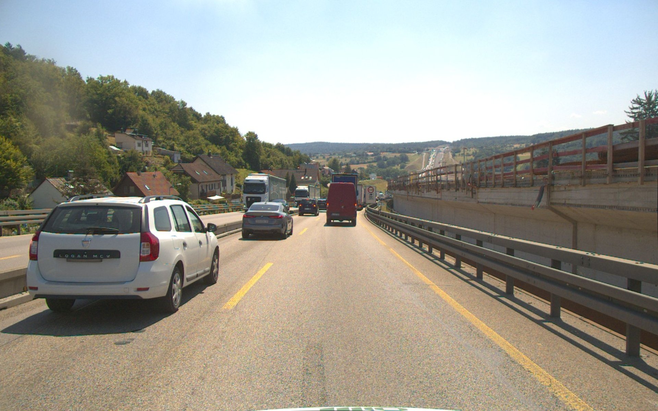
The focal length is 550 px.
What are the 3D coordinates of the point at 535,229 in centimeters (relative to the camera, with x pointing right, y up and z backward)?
(924, -123, -2547)

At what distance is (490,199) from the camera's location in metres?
28.9

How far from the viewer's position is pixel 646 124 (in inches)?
584

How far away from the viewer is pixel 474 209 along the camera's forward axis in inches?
1395

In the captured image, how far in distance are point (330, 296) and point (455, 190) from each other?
28103 mm

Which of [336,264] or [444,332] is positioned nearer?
[444,332]

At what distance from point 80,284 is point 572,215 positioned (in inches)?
753

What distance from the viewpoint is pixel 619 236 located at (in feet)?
60.9

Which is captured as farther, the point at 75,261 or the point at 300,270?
the point at 300,270

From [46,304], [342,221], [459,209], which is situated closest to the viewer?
[46,304]

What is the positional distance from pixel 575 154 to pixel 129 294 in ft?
55.3

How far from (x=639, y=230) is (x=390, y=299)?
12.1 metres

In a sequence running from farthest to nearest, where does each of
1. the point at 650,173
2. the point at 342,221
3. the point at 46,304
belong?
the point at 342,221 → the point at 650,173 → the point at 46,304

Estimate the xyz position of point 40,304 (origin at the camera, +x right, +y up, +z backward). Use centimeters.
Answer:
(-322, -107, -607)

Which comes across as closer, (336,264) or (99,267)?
(99,267)

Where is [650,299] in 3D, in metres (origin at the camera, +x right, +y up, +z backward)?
(2.88, -0.85, -5.04)

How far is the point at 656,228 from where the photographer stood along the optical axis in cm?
1629

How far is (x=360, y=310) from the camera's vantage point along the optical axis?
26.1ft

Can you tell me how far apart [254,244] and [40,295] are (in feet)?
43.7

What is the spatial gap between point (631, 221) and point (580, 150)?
289 centimetres

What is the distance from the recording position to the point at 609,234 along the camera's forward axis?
757 inches

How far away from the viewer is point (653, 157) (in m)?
15.7

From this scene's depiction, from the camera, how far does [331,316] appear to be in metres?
7.40
